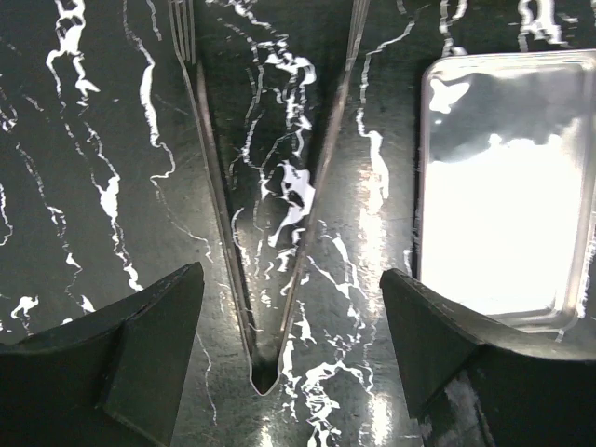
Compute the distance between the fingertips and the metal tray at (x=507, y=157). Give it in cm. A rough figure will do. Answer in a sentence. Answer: The Euclidean distance from the gripper fingertips to the metal tray at (x=507, y=157) is 18 cm.
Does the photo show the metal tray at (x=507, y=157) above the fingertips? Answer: Yes.
